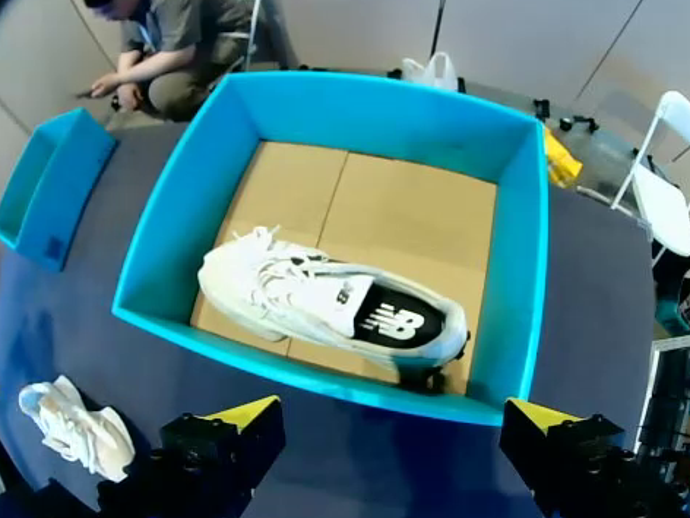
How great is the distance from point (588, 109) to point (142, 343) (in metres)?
2.068

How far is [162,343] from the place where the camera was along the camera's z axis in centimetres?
36.7

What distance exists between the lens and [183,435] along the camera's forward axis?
67 mm

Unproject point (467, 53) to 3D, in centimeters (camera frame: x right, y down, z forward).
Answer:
(53.1, -101.7, 116.3)

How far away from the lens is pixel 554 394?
11.47 inches

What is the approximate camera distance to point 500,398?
213mm

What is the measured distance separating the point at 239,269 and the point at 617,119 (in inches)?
79.73

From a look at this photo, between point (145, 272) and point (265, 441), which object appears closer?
point (265, 441)

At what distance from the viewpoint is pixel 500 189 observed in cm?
35.8

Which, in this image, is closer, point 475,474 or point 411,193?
point 475,474

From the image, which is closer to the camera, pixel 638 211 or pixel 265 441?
pixel 265 441

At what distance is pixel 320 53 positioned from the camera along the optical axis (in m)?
1.354

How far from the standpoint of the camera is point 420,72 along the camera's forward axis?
46.61 inches

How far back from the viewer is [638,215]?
44.23 inches

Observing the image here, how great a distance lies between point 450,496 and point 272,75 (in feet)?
1.759

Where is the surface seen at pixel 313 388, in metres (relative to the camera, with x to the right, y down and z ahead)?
(-0.024, 0.089, 0.200)

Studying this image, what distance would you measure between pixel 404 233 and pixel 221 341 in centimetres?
24.6

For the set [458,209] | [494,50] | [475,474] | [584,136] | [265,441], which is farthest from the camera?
[584,136]

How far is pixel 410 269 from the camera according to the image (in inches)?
14.12

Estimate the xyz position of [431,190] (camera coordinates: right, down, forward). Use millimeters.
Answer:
(112, -91, 387)

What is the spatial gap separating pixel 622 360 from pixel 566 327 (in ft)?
0.400

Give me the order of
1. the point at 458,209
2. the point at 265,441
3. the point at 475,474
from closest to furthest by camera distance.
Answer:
the point at 265,441, the point at 475,474, the point at 458,209

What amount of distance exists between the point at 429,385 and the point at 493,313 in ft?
0.357
